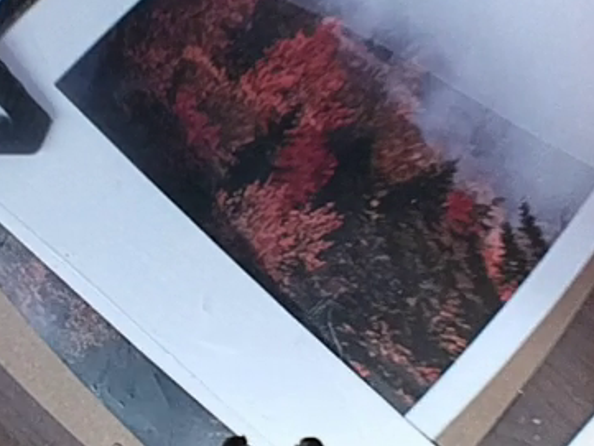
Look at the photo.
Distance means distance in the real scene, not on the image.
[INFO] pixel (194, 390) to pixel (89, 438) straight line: 6 centimetres.
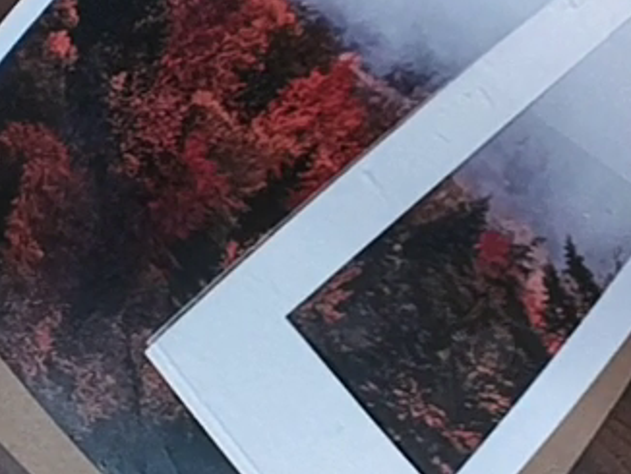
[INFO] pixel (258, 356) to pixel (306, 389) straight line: 2 centimetres.
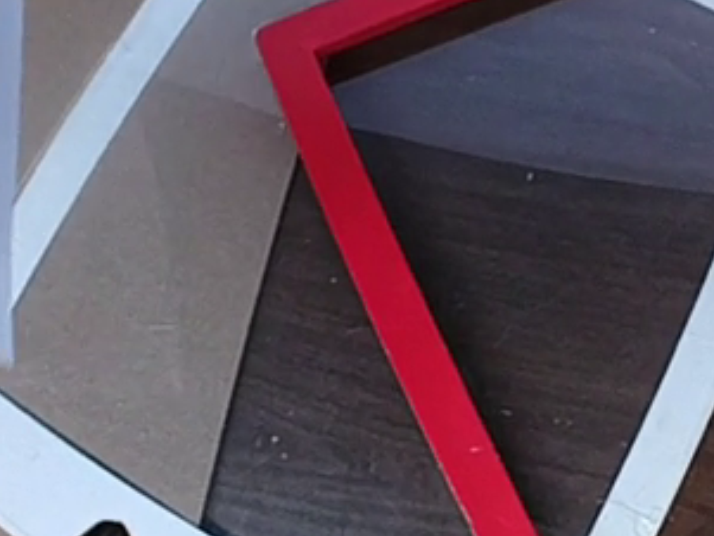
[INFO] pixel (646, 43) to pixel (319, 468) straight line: 23 centimetres.
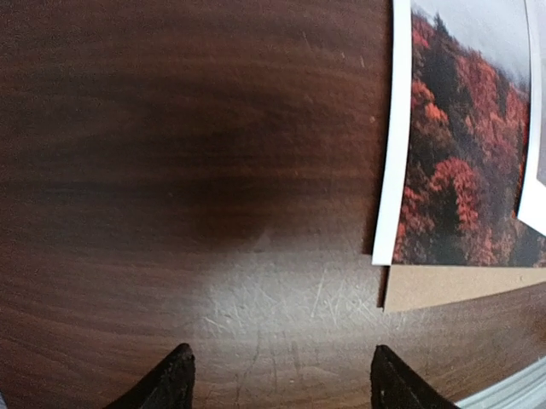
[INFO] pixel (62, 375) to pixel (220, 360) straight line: 14 centimetres.
